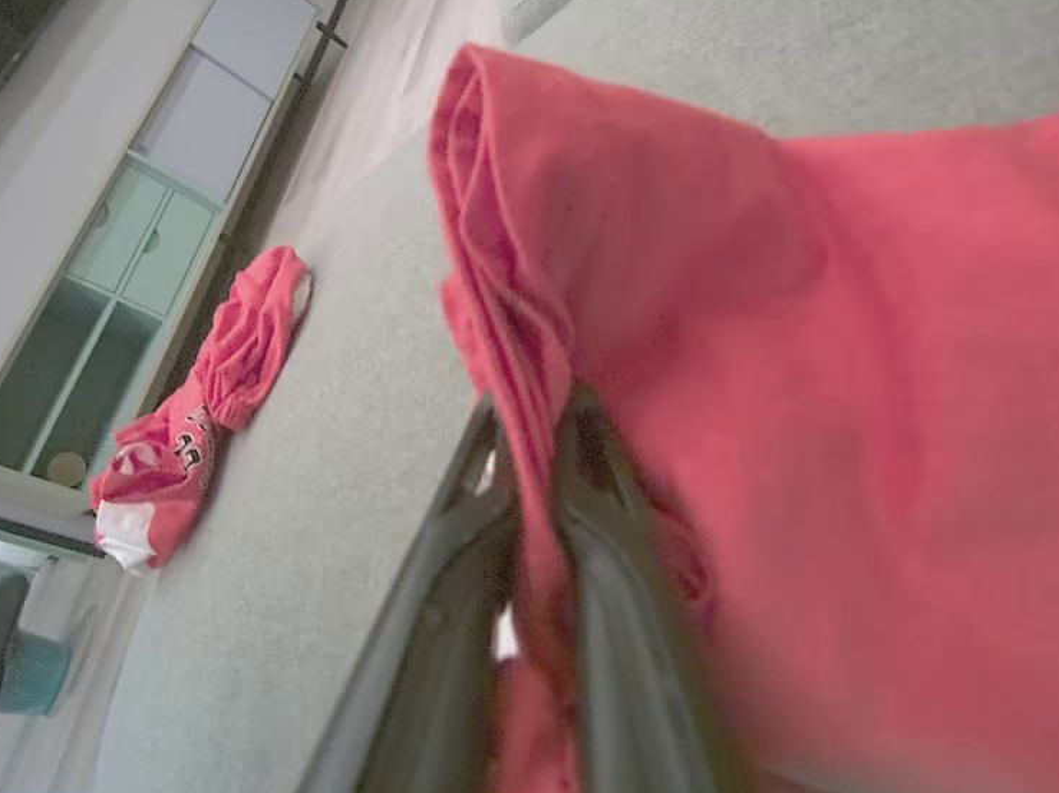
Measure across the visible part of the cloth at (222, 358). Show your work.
Real span ≈ 23.2 cm
Opposite edges: (112, 557), (285, 246)
Span in the image = √((285 − 112)² + (557 − 246)²) = 356 px
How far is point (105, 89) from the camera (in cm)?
250.0
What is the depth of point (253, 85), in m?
2.512
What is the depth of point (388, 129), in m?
1.898
